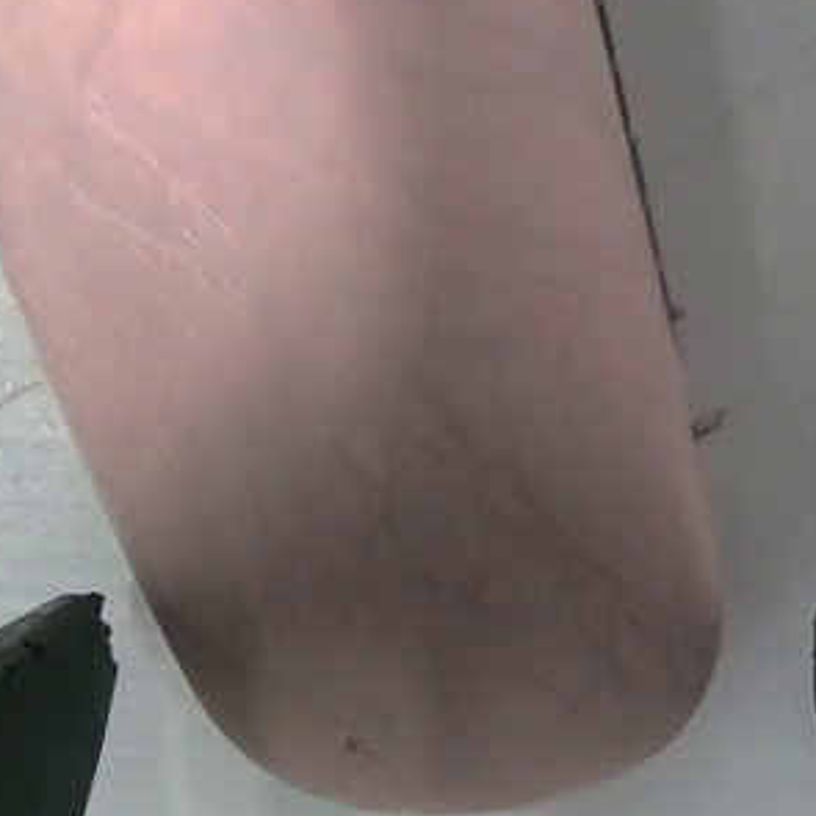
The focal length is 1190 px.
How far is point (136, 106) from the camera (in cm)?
11.1
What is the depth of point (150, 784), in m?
0.171
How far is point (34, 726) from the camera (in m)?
0.122
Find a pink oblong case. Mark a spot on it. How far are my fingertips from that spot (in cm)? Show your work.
Where the fingertips would meet: at (435, 602), depth ≈ 14.9 cm
Pink oblong case: at (250, 6), depth ≈ 10.7 cm
Ahead = object depth − fingertip depth = 10.7 − 14.9 = -4.2 cm
Right of the fingertips ≈ -1.6 cm
Down from the fingertips ≈ -5.8 cm
Total distance = √(ahead² + right² + down²) = √((-4.2)² + (-1.6)² + (-5.8)²) = 7.3 cm
